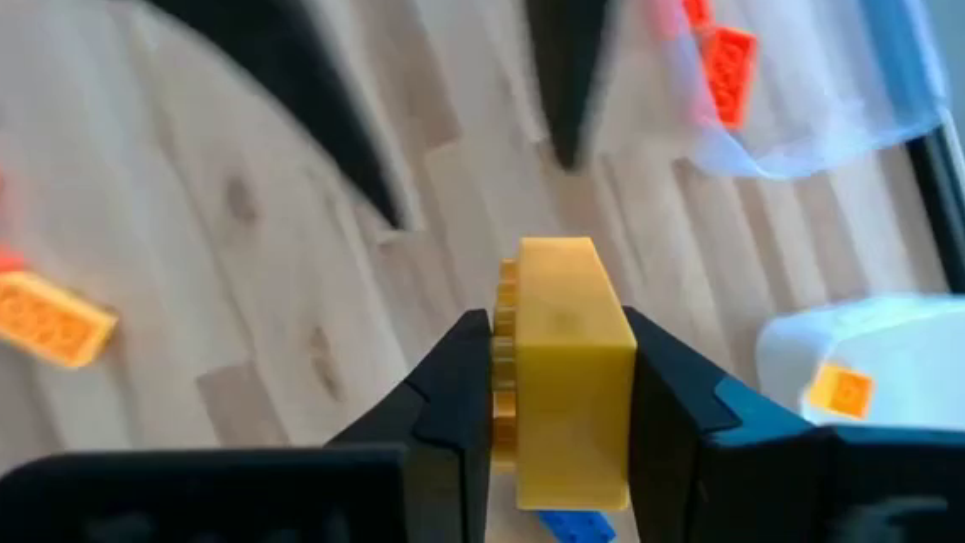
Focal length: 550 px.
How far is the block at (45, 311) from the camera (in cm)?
32.4
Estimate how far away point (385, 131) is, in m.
0.376
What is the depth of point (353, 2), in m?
0.373
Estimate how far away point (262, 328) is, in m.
0.365
